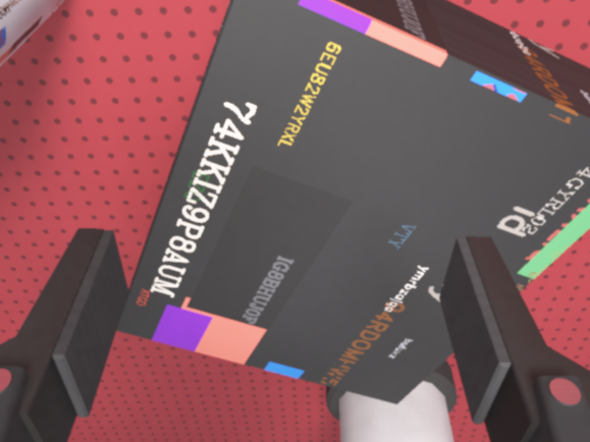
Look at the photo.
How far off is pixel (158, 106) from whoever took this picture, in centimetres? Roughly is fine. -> roughly 24 cm
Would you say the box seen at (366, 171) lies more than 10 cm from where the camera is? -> yes
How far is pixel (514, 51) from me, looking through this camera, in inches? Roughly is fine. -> roughly 8 in
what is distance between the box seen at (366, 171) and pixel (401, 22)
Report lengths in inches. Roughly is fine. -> roughly 2 in
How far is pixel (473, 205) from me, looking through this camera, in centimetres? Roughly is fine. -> roughly 20 cm
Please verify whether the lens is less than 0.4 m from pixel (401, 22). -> yes
